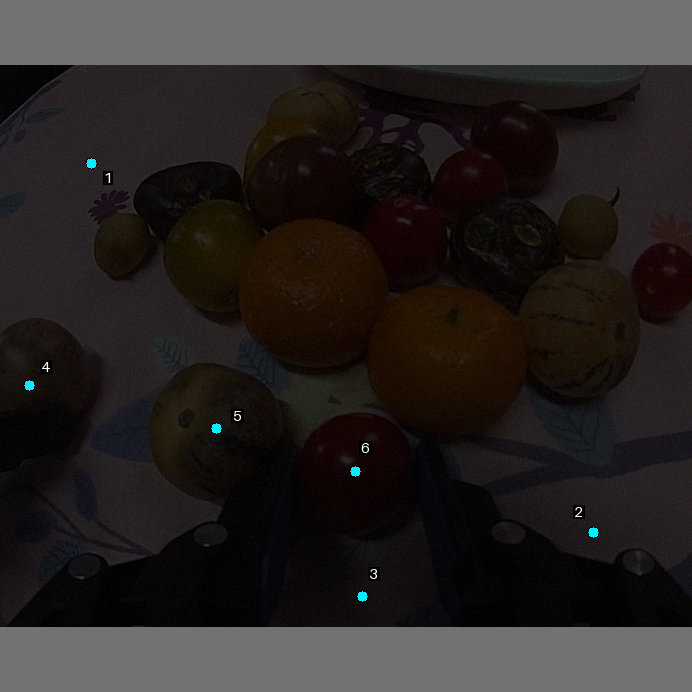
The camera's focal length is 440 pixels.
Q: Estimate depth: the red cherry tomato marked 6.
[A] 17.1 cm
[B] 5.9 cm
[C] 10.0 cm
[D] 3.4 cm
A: C
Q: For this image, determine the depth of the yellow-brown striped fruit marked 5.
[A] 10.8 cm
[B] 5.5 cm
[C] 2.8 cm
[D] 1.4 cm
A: A
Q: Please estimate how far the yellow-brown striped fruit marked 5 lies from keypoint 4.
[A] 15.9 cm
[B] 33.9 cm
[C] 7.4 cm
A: C
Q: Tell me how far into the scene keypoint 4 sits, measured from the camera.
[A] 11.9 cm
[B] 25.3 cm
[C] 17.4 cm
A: A
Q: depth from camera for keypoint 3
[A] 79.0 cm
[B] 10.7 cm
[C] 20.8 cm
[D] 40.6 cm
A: B
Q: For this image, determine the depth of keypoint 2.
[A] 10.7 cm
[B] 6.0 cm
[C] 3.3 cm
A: A
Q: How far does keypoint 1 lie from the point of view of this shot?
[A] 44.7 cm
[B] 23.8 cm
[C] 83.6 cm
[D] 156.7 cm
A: B
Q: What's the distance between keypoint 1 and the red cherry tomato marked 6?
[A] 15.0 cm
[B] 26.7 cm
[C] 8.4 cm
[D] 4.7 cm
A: B
